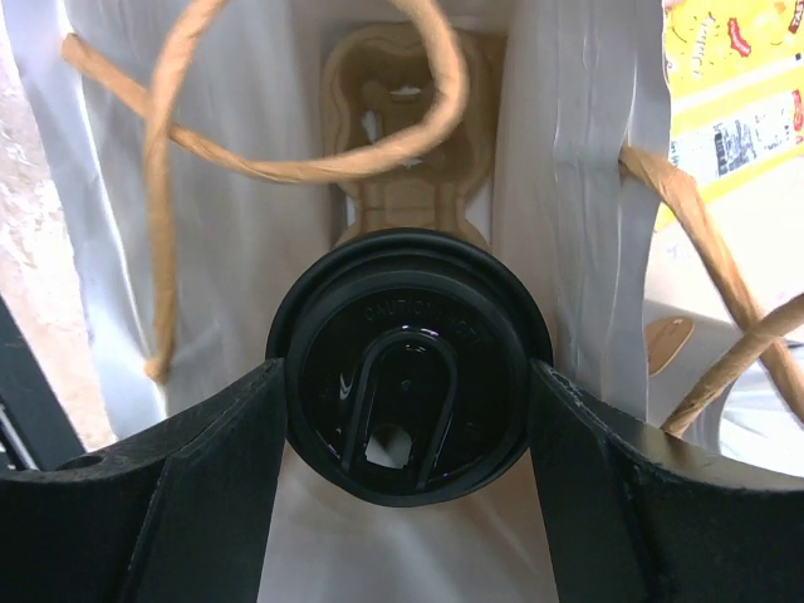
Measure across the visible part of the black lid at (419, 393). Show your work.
True span: about 8.0 cm
Endpoints: (378, 232), (447, 499)
Span in the image = sqrt((447 - 378)^2 + (499 - 232)^2) = 276 px
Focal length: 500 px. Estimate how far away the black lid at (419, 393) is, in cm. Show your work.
Distance = focal length * true span / span in the image = 500 * 8.0 / 276 = 14.5 cm
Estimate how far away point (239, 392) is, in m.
0.111
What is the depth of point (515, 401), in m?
0.140
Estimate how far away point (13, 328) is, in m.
0.316
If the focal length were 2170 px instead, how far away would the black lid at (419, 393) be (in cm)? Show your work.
Distance = focal length * true span / span in the image = 2170 * 8.0 / 276 = 62.9 cm
